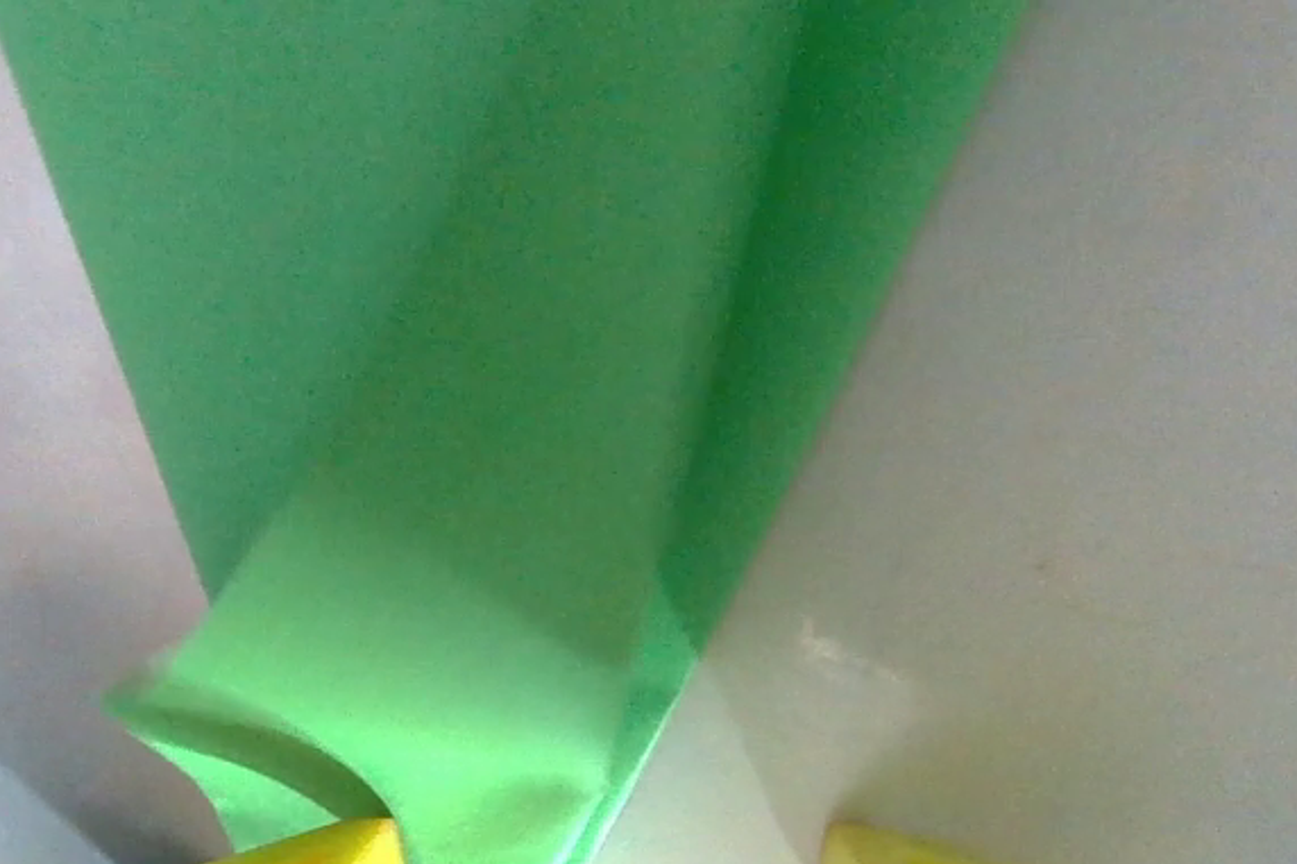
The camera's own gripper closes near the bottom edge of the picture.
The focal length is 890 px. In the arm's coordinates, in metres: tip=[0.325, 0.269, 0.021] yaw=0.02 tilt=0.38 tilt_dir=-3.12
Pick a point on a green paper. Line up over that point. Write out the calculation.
Green paper: pixel (488, 295)
Going straight down, the gripper lands at: (639, 818)
Gap right in the image: about -0.014 m
Gap up in the image: about 0.056 m
Image right, in the arm's axes = (cos(yaw), sin(yaw)) = (cos(0.02), sin(0.02)) = (1.000, 0.020)
Image up, in the arm's axes = (-sin(yaw), cos(yaw)) = (-0.020, 1.000)
Move = gap right * image right + gap up * image up = -0.014 * (1.000, 0.020) + 0.056 * (-0.020, 1.000) = (-0.015, 0.056) m
Goal = tip + move = (0.325, 0.269) + (-0.015, 0.056) = (0.310, 0.325) m
Length of the move = sqrt((-0.015)^2 + 0.056^2) = 0.058 m
Lined up to begin with (within 0.02 m)? 0.058 >= 0.02, so no
